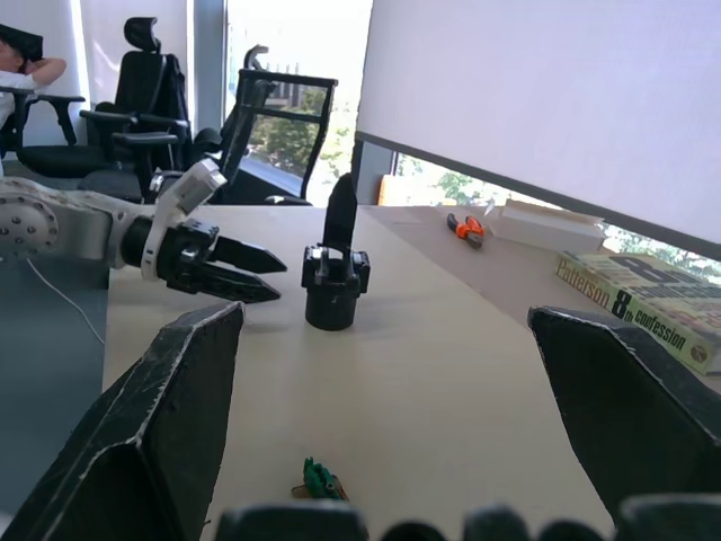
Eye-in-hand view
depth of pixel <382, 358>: 15in
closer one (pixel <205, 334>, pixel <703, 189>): Pixel <205, 334>
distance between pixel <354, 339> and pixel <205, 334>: 13in
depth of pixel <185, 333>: 3in
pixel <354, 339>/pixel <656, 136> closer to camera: Pixel <354, 339>
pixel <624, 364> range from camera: 3in
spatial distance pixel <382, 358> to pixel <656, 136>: 31in
